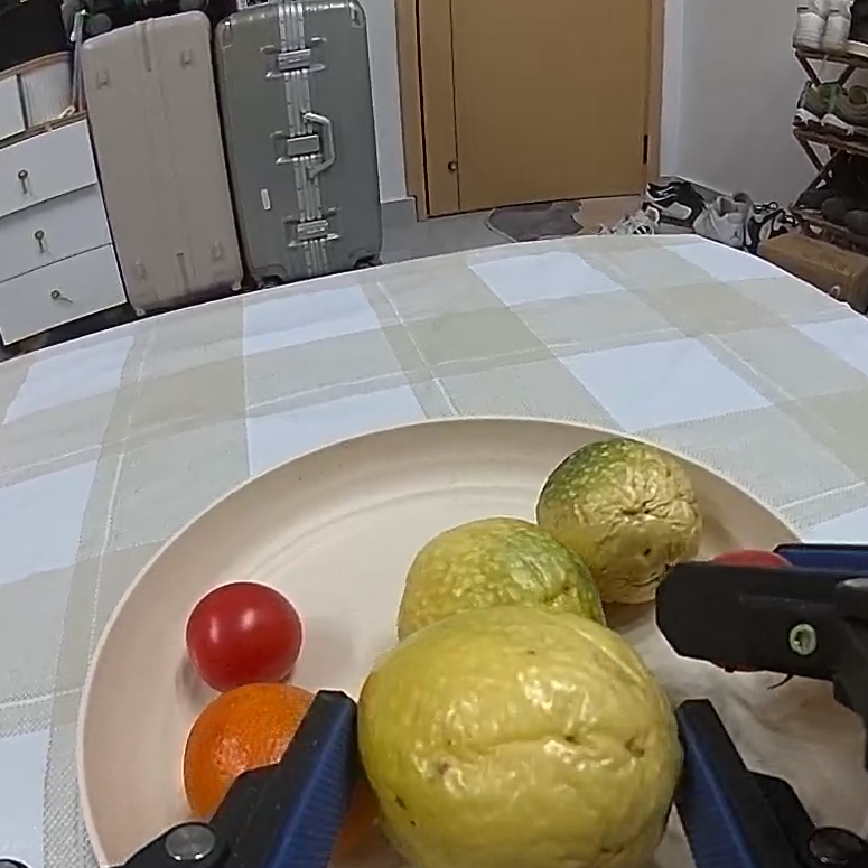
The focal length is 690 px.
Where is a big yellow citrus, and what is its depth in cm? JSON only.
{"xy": [518, 756], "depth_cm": 8.7}
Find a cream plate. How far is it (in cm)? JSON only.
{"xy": [170, 614], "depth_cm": 21.0}
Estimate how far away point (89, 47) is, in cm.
119.1
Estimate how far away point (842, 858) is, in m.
0.069
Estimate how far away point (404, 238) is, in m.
2.276
